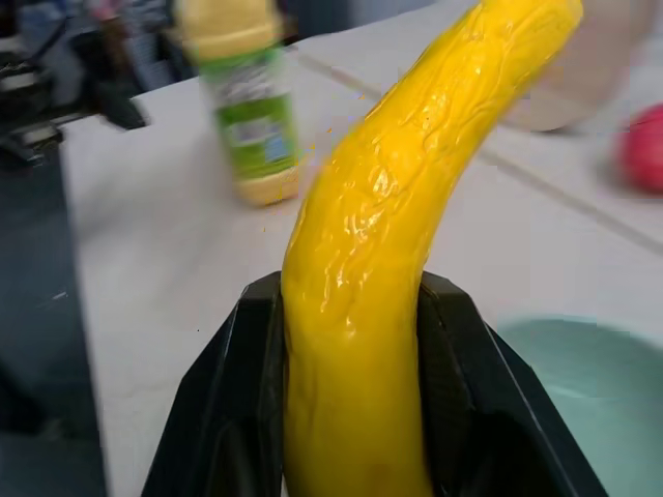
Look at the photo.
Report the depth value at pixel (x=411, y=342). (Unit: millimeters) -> 71 millimeters.
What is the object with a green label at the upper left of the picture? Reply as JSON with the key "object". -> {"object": "bottle"}
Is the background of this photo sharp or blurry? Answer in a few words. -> Blurry
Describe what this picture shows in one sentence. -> A black gripper holds a shiny yellow banana above a white table, with a bottle, a pale green rounded object and a red object blurred in the background.
